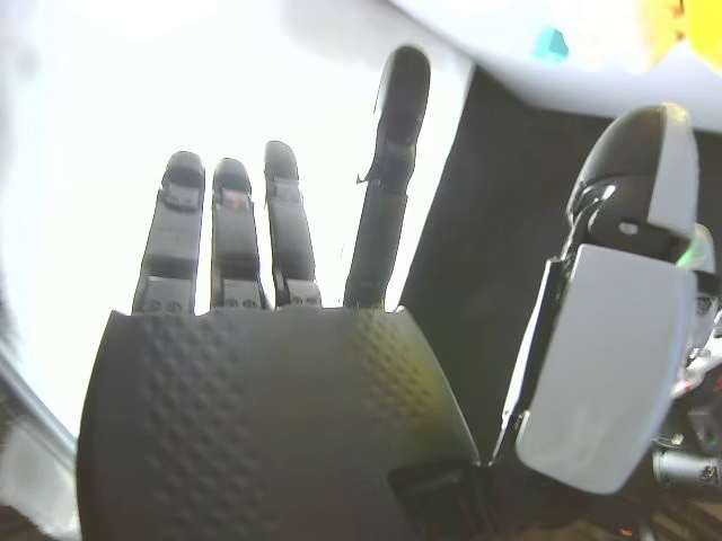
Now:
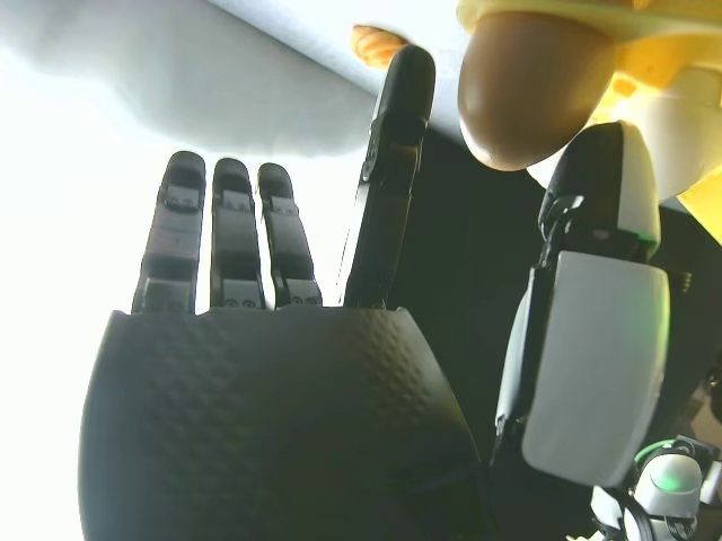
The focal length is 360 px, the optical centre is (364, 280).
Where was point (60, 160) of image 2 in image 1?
[215, 54]
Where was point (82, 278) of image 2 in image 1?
[219, 141]
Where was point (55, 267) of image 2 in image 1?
[204, 129]
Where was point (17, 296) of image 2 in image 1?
[178, 146]
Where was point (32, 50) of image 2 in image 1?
out of view
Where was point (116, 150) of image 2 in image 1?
[250, 52]
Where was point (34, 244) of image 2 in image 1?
[193, 110]
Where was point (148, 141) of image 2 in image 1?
[270, 49]
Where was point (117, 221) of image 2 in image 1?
[246, 104]
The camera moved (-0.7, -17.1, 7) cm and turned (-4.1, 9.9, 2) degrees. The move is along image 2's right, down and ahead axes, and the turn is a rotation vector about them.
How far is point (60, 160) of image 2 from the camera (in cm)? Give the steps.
In image 1: (215, 54)
Lens distortion: too large to triangulate
Depth ≈ 24.5 cm
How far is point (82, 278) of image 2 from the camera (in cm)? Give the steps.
In image 1: (219, 141)
Lens distortion: too large to triangulate
Depth ≈ 27.2 cm
